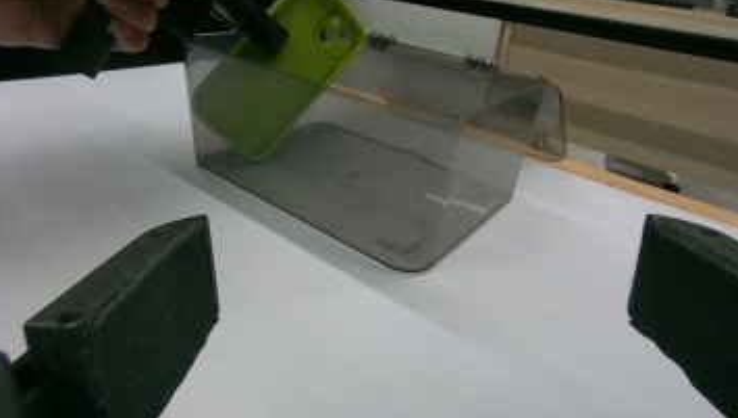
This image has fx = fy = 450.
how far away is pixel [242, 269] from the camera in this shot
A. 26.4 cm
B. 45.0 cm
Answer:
A. 26.4 cm
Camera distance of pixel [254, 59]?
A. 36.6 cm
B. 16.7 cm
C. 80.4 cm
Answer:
A. 36.6 cm
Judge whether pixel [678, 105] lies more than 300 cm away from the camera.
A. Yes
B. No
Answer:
B. No
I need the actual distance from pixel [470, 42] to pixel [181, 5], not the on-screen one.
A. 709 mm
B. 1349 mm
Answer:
B. 1349 mm
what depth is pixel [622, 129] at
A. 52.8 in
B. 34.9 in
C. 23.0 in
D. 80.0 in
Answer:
A. 52.8 in
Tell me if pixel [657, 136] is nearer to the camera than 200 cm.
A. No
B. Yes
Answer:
B. Yes
